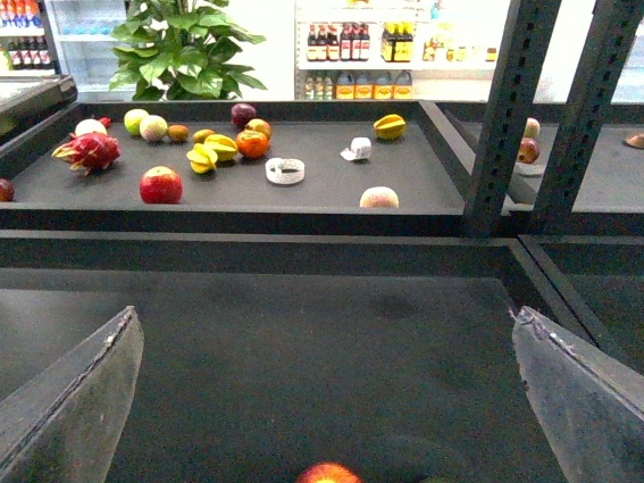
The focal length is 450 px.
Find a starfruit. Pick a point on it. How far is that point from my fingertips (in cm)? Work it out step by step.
Where the fingertips would meet: at (316, 317), depth ≈ 10.0 cm
Starfruit: at (390, 127), depth ≈ 131.6 cm
Forward = object depth − fingertip depth = 131.6 − 10.0 = 121.6 cm
Right of the fingertips ≈ 31.0 cm
Down from the fingertips ≈ -27.8 cm
Distance = √(forward² + right² + down²) = √(121.6² + 31.0² + (-27.8)²) = 128.5 cm
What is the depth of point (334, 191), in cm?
109.5
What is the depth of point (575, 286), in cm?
76.6
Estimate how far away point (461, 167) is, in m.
1.060
